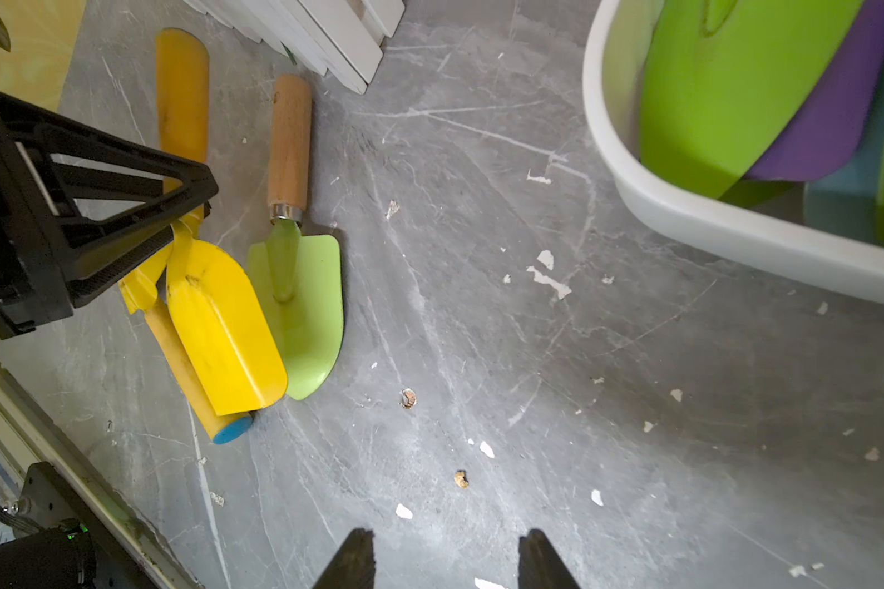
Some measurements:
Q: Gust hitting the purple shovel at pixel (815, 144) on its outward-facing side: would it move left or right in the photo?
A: Left
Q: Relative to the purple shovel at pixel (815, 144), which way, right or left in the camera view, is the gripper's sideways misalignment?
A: Left
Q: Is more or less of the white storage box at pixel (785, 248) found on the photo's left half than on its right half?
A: Less
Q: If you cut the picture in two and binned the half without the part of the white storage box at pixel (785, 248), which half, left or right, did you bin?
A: Left
